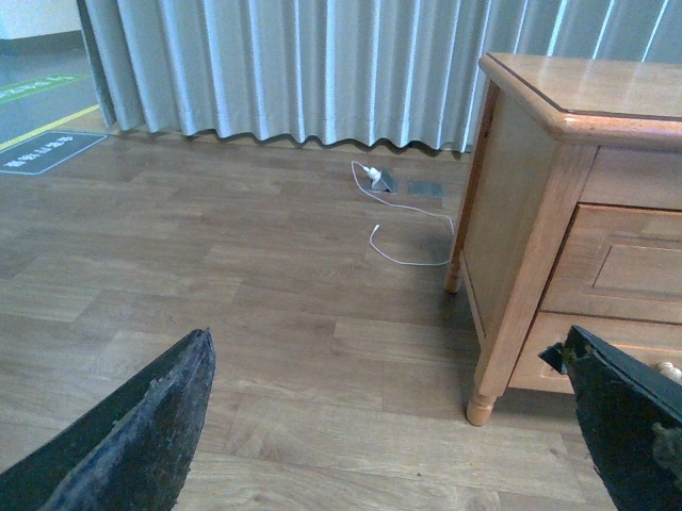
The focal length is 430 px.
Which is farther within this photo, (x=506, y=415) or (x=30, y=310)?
(x=30, y=310)

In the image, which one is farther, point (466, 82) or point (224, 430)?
point (466, 82)

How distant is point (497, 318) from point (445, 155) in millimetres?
1322

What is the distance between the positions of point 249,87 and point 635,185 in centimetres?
150.7

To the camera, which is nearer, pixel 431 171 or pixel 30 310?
pixel 30 310

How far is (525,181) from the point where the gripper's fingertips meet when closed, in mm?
476

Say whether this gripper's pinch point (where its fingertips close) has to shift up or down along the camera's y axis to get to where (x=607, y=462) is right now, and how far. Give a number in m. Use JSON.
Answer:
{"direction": "down", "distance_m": 0.019}

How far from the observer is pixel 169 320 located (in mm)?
890

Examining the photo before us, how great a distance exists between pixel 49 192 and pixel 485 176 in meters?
1.322

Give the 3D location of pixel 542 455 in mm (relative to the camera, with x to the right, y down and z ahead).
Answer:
(316, 302, 657)

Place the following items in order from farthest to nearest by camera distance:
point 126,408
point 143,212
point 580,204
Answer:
point 143,212 → point 580,204 → point 126,408

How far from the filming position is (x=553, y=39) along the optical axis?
1370mm

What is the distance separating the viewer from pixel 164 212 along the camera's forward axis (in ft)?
4.141

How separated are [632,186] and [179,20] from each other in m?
1.626

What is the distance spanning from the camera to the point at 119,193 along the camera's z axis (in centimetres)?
135.3

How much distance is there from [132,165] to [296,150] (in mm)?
619

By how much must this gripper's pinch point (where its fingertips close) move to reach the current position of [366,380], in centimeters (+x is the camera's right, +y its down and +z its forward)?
(3.8, 19.6, 67.7)

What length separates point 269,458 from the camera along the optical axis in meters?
0.640

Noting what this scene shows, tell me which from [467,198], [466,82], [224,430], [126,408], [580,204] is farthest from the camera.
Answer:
[466,82]

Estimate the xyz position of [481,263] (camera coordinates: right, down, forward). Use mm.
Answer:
(244, 3, 736)

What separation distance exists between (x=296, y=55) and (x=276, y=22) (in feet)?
0.429

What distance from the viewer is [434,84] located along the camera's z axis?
1591 millimetres

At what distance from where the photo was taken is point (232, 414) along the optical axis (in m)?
0.704

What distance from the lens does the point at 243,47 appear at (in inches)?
62.12

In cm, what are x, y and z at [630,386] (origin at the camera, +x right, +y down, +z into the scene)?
(5.4, 2.3, 7.8)

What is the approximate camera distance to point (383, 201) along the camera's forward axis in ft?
4.542

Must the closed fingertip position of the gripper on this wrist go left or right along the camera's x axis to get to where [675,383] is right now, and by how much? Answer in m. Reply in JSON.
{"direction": "right", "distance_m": 0.053}
